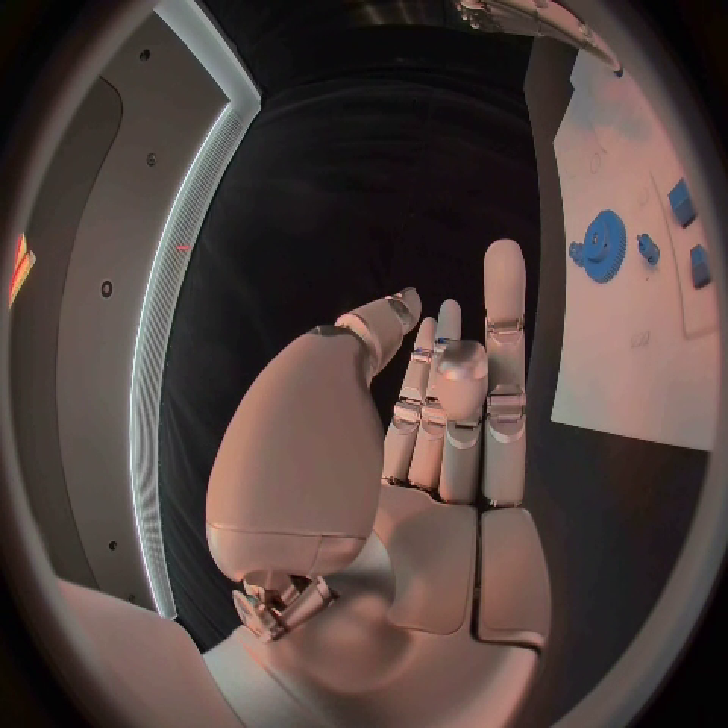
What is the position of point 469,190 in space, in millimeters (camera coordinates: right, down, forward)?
(314, -433, 504)

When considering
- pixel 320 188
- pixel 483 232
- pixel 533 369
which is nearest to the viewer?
pixel 533 369

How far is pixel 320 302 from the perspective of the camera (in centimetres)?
63.3

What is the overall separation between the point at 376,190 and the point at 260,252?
495 mm

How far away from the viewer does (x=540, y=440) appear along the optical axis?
8.43 inches

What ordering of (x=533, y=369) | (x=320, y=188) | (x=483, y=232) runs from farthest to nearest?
(x=320, y=188), (x=483, y=232), (x=533, y=369)

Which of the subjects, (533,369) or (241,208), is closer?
(533,369)

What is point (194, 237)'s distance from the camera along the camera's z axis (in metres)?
0.913

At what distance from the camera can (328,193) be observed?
651mm

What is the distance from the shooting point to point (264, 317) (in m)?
0.700

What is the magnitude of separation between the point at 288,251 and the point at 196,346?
0.647 metres

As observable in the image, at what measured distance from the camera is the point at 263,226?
2.414 ft

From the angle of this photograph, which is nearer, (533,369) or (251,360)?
(533,369)

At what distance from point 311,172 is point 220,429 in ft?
3.109

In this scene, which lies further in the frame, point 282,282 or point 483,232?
point 282,282

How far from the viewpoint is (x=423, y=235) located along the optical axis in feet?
1.786

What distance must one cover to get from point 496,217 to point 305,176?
2.353ft

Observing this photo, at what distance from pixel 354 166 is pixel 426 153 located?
0.264 m

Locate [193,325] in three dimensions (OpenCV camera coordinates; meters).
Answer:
(-0.912, -0.171, 0.854)

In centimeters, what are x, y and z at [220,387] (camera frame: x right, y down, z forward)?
(-63.0, 7.4, 76.1)

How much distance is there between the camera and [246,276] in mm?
743

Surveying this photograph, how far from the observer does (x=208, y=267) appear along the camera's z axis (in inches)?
33.22

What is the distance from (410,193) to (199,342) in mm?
1059
